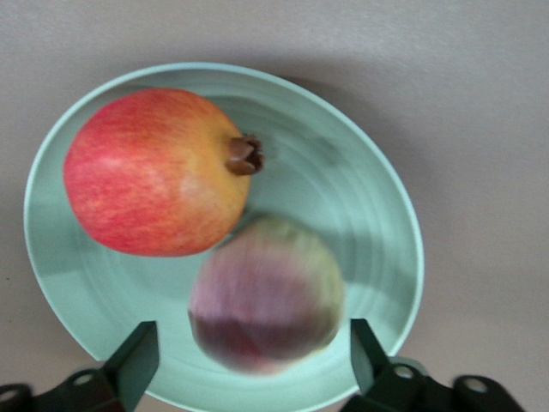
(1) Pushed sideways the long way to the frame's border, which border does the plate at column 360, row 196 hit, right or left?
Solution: left
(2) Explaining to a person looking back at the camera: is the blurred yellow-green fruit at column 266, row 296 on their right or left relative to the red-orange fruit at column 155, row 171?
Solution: left
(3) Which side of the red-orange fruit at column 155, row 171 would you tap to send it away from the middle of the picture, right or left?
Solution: right
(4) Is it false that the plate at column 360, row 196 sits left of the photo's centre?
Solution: yes
